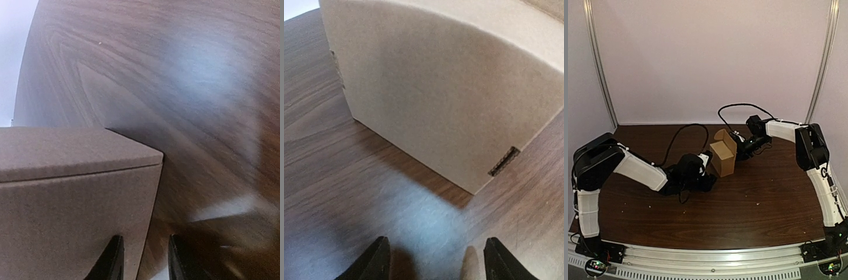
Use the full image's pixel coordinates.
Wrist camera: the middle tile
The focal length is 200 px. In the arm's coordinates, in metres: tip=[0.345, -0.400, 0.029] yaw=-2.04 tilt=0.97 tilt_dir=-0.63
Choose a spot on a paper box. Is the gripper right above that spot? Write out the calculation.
Paper box: at (448, 99)
Spot straight below the gripper: (431, 247)
Offset right in the picture ~ -0.009 m (measured parallel to the ground, though from here the point appears right of the landing spot)
Offset up in the picture ~ 0.050 m
Picture right, in the arm's axes = (cos(yaw), sin(yaw)) = (cos(-2.04), sin(-2.04)) = (-0.452, -0.892)
Picture up, in the arm's axes = (-sin(yaw), cos(yaw)) = (0.892, -0.452)
Move = offset right * picture right + offset up * picture up = -0.009 * (-0.452, -0.892) + 0.050 * (0.892, -0.452) = (0.049, -0.015) m
New position = tip + move = (0.345, -0.400) + (0.049, -0.015) = (0.394, -0.415) m
Distance to move = sqrt(0.049**2 + (-0.015)**2) = 0.051 m
Lined up (within 0.02 m)? 0.051 >= 0.02, so no
